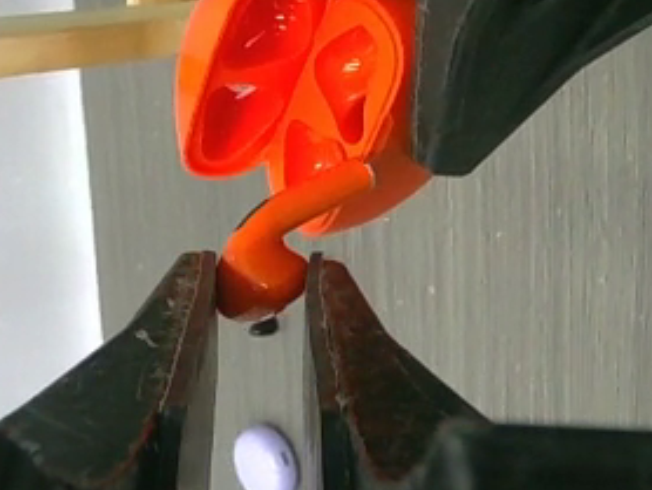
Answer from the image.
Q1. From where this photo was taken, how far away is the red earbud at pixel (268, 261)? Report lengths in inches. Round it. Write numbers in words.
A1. Five inches

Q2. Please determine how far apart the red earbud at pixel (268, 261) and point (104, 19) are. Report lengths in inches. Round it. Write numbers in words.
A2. Ten inches

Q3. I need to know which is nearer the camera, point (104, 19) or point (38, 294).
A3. Point (104, 19)

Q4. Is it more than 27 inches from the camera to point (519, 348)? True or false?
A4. False

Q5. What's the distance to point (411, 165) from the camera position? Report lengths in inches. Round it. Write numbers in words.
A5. Six inches

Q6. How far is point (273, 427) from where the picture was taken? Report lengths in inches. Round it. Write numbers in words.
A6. Twenty-three inches

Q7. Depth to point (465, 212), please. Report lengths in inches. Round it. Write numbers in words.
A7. Seventeen inches

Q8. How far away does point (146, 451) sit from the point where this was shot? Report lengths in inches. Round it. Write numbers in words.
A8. Three inches

